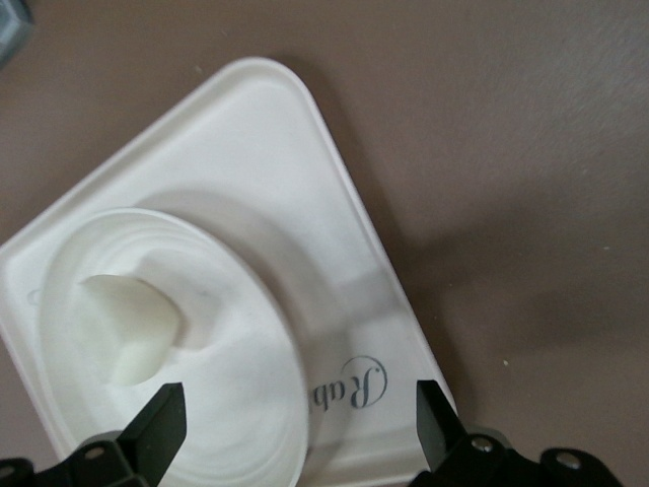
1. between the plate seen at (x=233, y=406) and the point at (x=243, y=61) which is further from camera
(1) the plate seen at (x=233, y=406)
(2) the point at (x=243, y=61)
1
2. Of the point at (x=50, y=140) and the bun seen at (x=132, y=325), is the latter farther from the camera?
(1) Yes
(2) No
2
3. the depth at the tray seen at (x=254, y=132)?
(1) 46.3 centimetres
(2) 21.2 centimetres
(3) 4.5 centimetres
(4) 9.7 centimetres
2
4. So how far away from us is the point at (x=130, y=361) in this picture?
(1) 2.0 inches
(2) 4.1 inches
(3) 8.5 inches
3
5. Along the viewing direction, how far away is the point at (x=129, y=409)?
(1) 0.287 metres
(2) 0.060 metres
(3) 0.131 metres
1
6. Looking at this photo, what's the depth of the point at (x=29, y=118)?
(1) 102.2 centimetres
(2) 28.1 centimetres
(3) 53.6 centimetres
2
